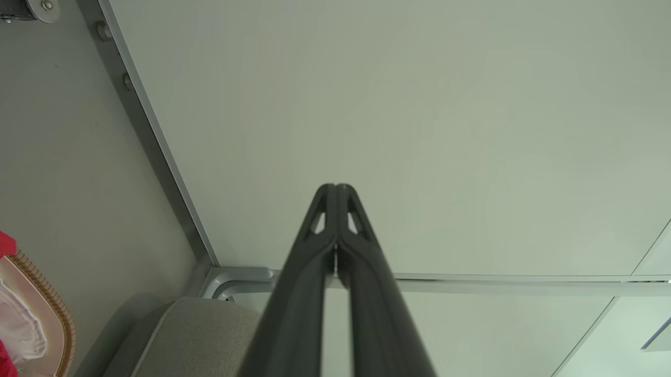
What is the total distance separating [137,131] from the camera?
0.675m

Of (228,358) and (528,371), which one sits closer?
(228,358)

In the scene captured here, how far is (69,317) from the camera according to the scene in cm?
36.4

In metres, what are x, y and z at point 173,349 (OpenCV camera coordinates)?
(-0.304, 0.304, 0.579)

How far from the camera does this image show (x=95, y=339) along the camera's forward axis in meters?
0.565

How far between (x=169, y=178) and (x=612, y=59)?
0.947 metres

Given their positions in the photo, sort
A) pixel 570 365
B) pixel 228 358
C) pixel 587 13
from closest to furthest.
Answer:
pixel 587 13, pixel 228 358, pixel 570 365

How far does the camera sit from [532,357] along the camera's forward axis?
108.3 cm

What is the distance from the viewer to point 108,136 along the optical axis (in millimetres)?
598

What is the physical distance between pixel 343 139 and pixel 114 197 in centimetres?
48.1

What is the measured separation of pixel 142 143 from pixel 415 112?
0.606m

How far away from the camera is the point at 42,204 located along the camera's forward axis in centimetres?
46.6

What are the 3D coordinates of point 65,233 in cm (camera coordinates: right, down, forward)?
(-45.9, 7.8, 50.6)

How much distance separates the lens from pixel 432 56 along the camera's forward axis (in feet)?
1.686

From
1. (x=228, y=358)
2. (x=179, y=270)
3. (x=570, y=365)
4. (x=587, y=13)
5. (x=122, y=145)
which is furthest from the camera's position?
(x=570, y=365)

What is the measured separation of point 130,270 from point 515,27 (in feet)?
2.828

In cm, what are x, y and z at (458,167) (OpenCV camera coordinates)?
(25.4, -4.5, 64.3)

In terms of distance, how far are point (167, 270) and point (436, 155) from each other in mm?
710

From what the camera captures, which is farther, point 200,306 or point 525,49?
point 200,306

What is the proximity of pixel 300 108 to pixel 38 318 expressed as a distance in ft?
1.605

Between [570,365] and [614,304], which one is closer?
[614,304]

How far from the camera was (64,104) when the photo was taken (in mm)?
501

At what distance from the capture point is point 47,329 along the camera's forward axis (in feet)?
1.186
